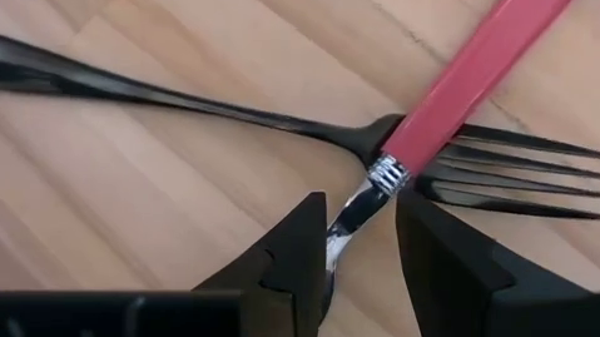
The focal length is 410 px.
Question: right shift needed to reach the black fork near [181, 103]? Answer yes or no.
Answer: no

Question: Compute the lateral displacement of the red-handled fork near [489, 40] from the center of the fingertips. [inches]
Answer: right 1.6

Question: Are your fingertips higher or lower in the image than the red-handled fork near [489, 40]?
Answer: lower

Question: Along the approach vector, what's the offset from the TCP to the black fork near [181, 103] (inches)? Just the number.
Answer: 1.3

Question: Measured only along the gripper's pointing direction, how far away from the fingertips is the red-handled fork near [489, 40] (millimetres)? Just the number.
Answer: 34

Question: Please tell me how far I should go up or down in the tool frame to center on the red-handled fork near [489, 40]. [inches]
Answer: up 1.5

